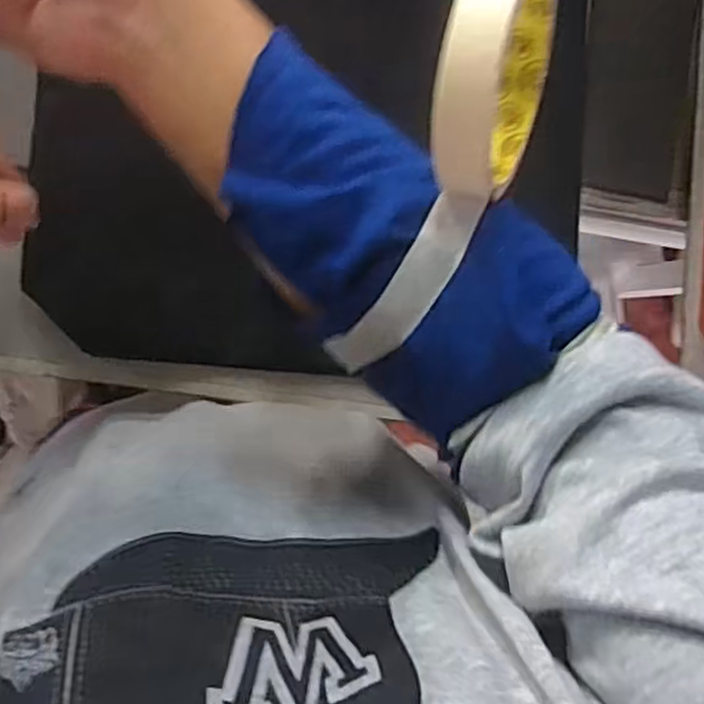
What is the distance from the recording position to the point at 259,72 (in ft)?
0.85

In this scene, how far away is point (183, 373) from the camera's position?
497mm

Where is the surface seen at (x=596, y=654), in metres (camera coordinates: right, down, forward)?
(0.068, 0.083, 0.224)

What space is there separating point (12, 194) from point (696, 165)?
0.52 metres

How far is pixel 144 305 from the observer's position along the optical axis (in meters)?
0.49

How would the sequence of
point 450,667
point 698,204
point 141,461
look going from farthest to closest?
point 698,204 → point 141,461 → point 450,667

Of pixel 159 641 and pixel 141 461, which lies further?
pixel 141 461

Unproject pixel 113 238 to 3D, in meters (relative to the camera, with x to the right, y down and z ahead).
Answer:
(-0.168, -0.081, 0.473)

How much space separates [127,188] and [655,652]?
398mm

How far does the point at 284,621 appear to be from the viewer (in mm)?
271

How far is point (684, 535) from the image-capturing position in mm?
222

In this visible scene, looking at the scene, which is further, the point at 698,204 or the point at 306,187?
the point at 698,204

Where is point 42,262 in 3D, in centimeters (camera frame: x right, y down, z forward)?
(-21.1, -6.2, 45.6)

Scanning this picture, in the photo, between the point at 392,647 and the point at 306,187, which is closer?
the point at 392,647

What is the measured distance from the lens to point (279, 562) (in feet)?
0.98

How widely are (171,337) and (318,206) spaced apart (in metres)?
0.26

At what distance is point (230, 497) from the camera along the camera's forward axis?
1.111 feet

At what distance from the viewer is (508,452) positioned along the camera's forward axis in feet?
0.84

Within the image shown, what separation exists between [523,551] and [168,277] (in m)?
0.33

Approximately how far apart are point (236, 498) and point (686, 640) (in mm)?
193

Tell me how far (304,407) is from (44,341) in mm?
185

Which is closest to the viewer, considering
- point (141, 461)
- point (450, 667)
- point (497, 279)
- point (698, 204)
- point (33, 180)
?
point (450, 667)

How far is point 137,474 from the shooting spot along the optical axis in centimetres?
36.7
